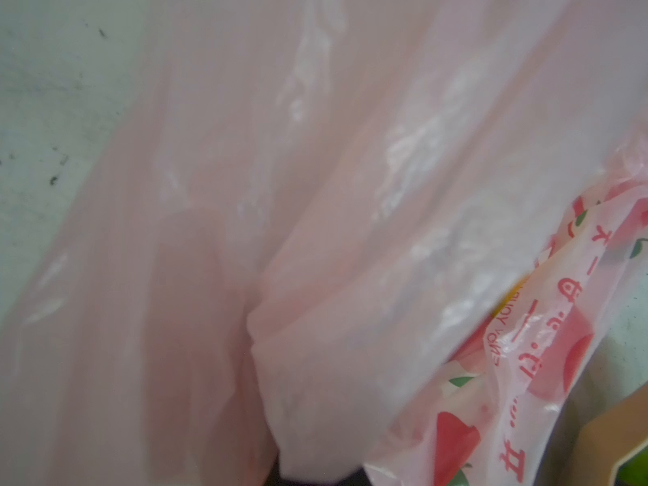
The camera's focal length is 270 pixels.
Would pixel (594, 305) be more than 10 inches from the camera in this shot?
no
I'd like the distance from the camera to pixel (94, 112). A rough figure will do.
4 inches
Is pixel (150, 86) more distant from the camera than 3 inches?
yes
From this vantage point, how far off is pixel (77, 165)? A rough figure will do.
4 inches
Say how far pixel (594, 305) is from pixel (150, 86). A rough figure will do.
9 inches
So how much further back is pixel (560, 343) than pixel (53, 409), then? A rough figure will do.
2 inches
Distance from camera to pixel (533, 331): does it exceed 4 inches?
yes
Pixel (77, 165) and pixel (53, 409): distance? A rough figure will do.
3 inches
